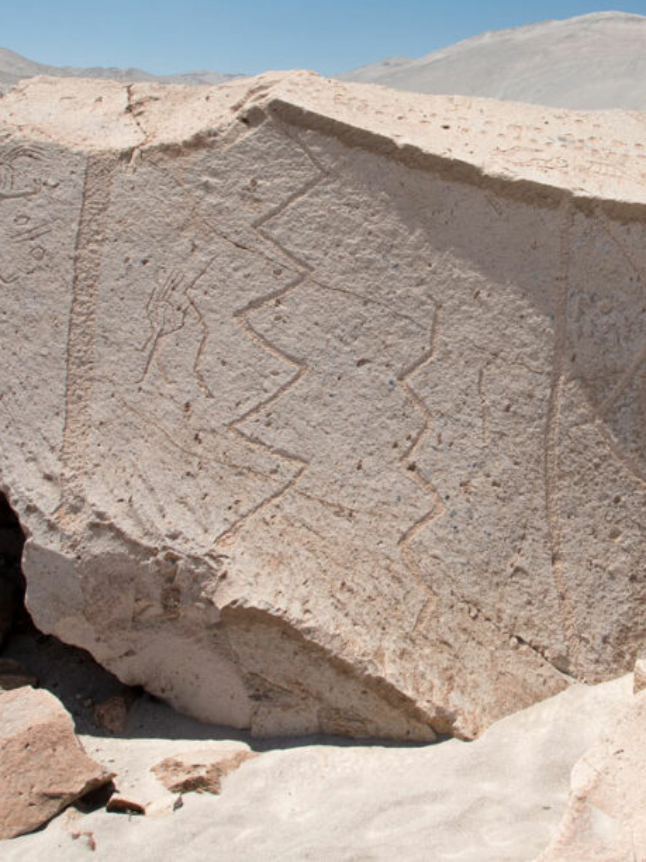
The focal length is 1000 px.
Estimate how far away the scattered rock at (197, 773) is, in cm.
219.7
